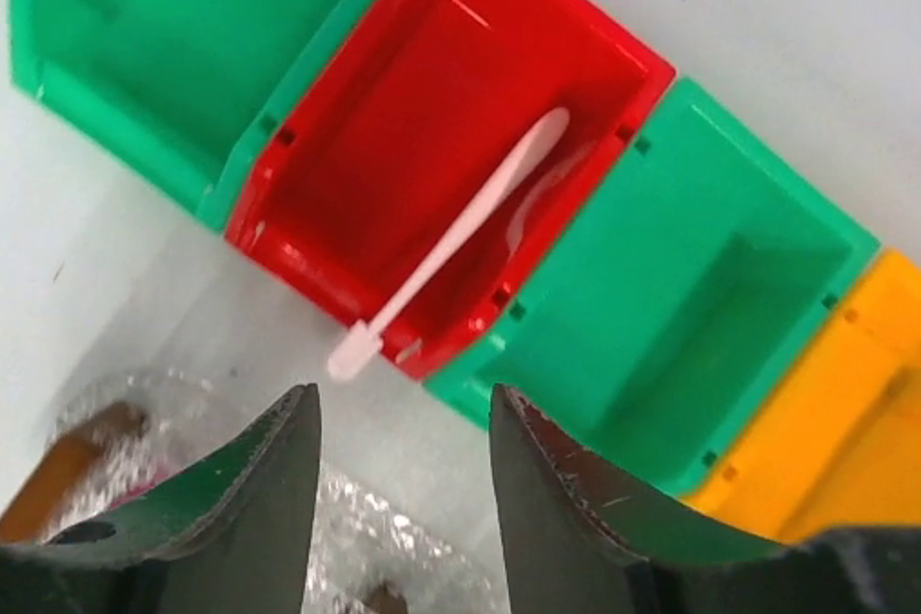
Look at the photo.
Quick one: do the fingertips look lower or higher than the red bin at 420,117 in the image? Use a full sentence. In the image, the fingertips appear lower than the red bin at 420,117.
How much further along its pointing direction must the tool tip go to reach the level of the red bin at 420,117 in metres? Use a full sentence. In the gripper's forward direction, the gap from the tips to the red bin at 420,117 measures 0.240 m.
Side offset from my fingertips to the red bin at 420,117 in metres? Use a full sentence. To be in line with the red bin at 420,117, the fingertips should slide 0.007 m to the right.
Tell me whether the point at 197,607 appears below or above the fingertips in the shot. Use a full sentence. In the shot, the point at 197,607 is below the fingertips.
